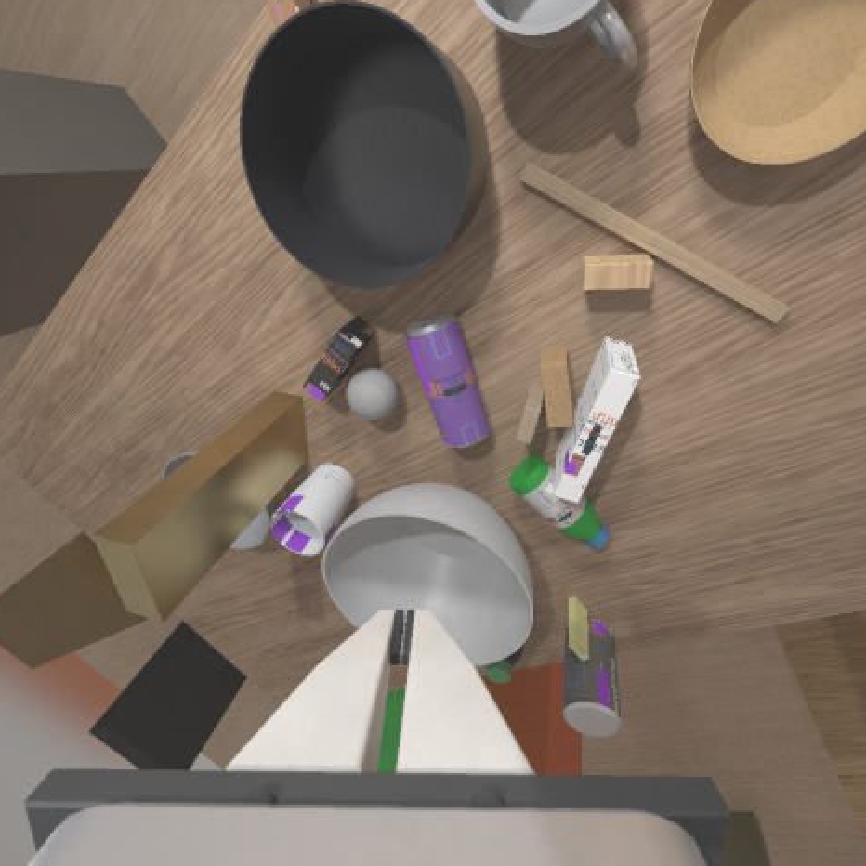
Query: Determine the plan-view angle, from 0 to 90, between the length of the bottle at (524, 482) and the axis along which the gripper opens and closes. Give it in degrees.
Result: 40 deg
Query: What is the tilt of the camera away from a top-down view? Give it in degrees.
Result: 35 deg
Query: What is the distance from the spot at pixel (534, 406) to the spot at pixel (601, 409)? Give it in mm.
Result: 66 mm
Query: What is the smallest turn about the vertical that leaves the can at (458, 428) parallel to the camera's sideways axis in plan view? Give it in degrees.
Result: 71 deg
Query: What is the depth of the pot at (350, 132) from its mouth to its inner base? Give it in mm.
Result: 78 mm
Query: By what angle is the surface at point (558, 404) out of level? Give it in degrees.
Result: 0 deg
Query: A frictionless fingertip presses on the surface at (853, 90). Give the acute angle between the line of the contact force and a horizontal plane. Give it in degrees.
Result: 45 deg
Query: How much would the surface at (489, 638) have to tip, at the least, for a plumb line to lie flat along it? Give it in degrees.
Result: 11 deg
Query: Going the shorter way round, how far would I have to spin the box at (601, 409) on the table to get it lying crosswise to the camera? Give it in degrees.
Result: 79 deg
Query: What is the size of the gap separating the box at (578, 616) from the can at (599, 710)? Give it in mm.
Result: 8 mm
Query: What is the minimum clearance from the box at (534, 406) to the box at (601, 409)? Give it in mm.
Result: 35 mm
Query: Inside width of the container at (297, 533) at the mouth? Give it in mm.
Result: 66 mm
